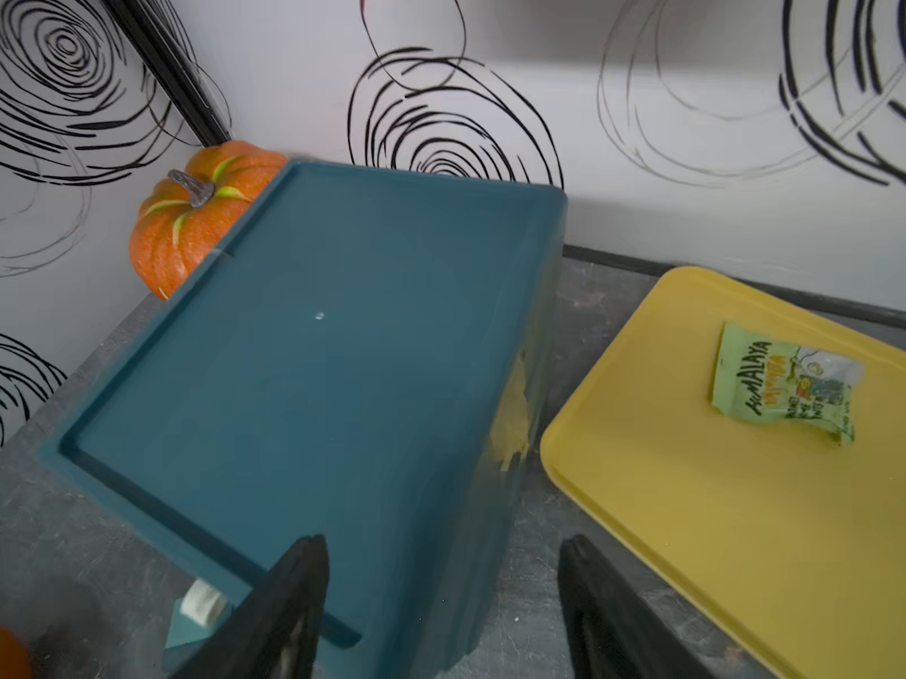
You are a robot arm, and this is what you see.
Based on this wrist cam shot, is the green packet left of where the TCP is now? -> no
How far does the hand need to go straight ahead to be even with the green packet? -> 22.0 centimetres
